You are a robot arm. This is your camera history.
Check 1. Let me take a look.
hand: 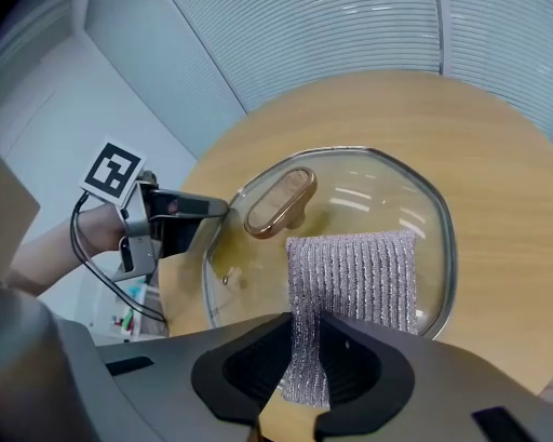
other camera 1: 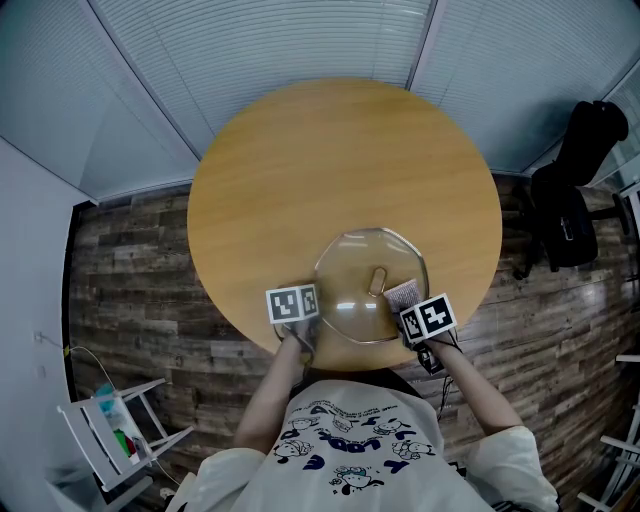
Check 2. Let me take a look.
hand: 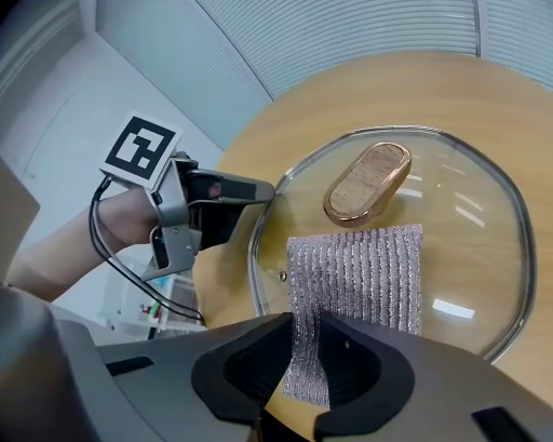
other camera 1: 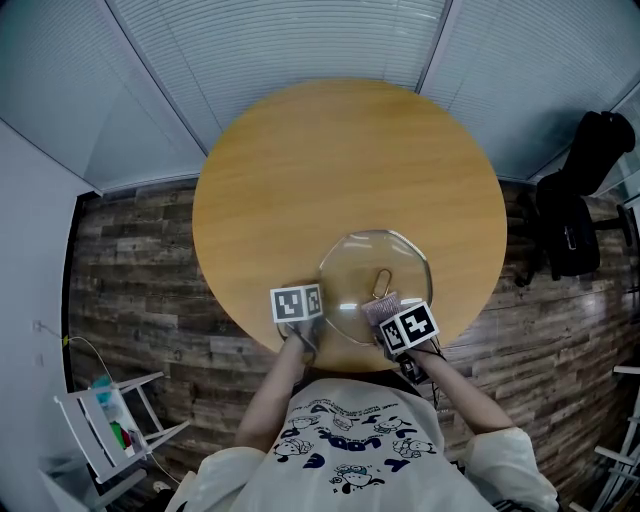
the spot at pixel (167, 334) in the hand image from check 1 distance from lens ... 219 mm
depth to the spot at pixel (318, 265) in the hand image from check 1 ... 107 mm
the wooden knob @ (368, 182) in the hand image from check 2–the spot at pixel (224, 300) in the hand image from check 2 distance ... 236 mm
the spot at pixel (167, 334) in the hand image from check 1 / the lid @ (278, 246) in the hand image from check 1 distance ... 246 mm
